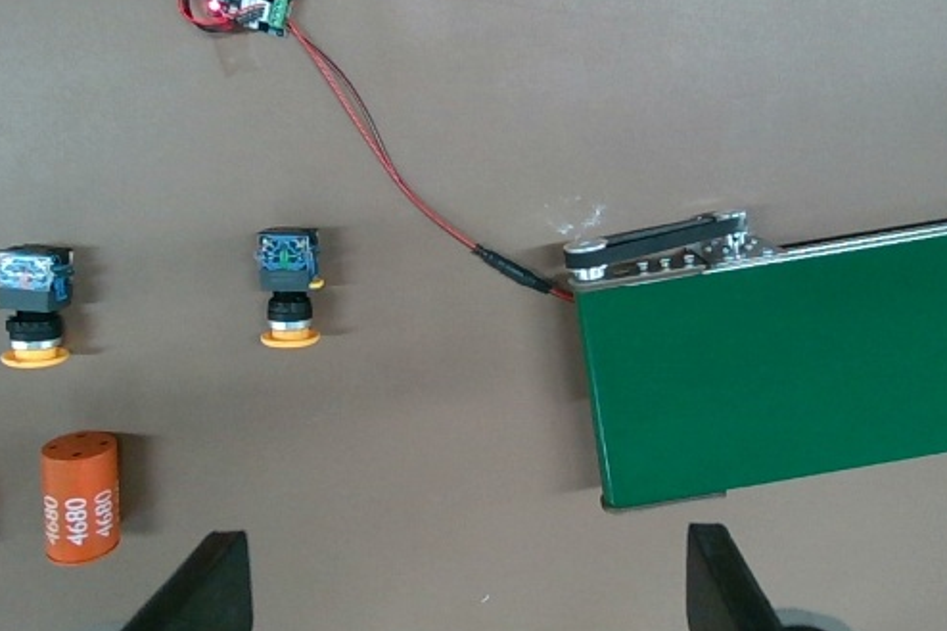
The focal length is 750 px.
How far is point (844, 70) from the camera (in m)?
0.50
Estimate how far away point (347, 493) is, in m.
0.55
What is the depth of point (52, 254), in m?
0.48
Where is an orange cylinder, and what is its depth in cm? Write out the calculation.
Position in the image: (77, 461)
Endpoints: (79, 432), (83, 562)
Size in pixels = sqrt((83 - 79)^2 + (562 - 432)^2) = 130 px
True size: about 8.8 cm
Distance from the camera = focal length * true size / size in pixels = 750 * 8.8 / 130 = 50.8 cm
